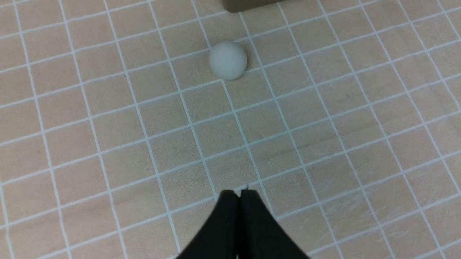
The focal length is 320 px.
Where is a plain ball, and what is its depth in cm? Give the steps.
Location: (228, 55)
Edge pixels: (228, 41), (228, 80)
Apparent span = 80 − 41 = 39 px
True span ≈ 3.9 cm
Distance = focal length × true span ÷ apparent span = 320 × 3.9 ÷ 39 = 32.0 cm
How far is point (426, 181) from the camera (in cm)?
33.7
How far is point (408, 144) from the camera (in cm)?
34.7
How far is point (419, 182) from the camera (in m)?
0.34
